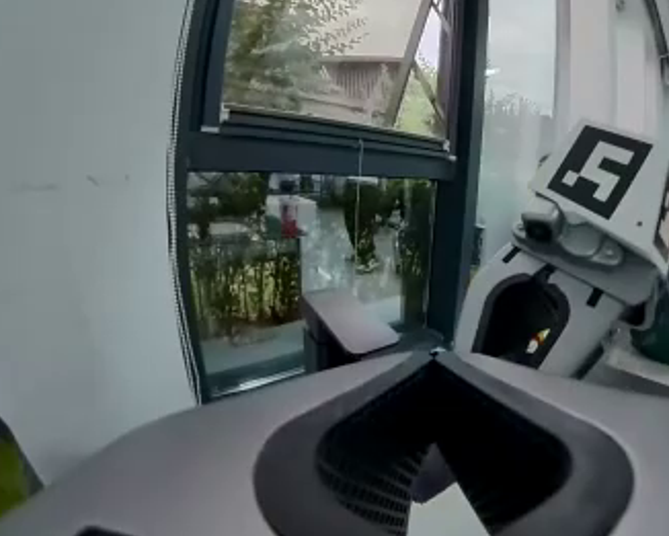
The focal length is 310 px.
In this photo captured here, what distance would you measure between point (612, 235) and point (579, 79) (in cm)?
156.8

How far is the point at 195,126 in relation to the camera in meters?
0.531

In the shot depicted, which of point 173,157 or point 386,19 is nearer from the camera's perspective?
point 173,157

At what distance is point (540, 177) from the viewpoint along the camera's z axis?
162mm

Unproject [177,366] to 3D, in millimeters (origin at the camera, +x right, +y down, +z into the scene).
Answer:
(-191, 120, 381)

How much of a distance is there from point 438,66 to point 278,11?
52.3 cm

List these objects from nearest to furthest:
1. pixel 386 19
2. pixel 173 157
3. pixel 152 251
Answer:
pixel 152 251 < pixel 173 157 < pixel 386 19

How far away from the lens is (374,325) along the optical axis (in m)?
0.227

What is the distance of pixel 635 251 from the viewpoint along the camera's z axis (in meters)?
0.110

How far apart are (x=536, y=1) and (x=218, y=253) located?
5.987 feet

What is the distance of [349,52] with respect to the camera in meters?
0.685

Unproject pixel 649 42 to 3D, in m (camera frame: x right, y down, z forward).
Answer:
(2.637, -1.924, 1.300)

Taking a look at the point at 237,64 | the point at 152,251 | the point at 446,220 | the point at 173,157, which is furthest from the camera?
the point at 446,220

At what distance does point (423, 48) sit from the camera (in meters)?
0.772

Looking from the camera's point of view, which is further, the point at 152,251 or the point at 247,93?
the point at 247,93

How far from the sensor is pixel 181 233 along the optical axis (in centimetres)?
54.1

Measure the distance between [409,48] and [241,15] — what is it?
0.488 meters

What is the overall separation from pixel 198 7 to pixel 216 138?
232 millimetres

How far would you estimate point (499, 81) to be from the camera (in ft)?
3.425

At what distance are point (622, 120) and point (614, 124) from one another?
0.886 m

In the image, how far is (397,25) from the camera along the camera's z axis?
713mm

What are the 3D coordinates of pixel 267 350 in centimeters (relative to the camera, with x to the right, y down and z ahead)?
(-19.5, 23.6, 93.1)

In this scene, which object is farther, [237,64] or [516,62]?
[516,62]
